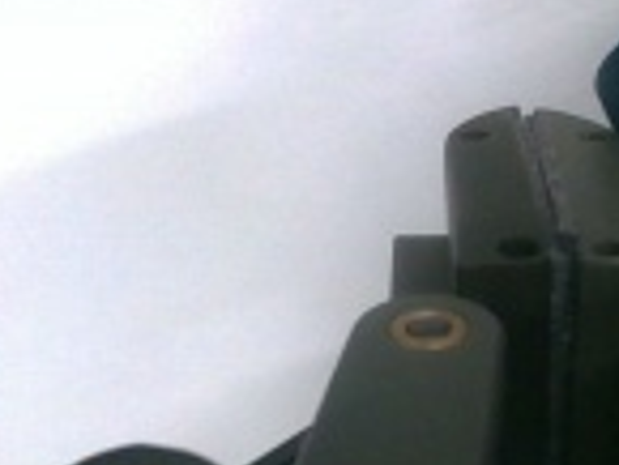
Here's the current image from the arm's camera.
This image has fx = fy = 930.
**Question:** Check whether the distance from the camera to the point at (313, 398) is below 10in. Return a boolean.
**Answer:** True

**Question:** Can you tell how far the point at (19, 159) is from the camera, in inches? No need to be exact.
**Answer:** Approx. 6in.

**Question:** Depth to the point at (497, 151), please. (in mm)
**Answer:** Approx. 103mm.

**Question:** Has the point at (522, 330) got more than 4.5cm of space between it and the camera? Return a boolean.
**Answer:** True

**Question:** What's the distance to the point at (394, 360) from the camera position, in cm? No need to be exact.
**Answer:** Approx. 7cm.

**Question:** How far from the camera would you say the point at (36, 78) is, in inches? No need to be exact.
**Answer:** Approx. 6in.

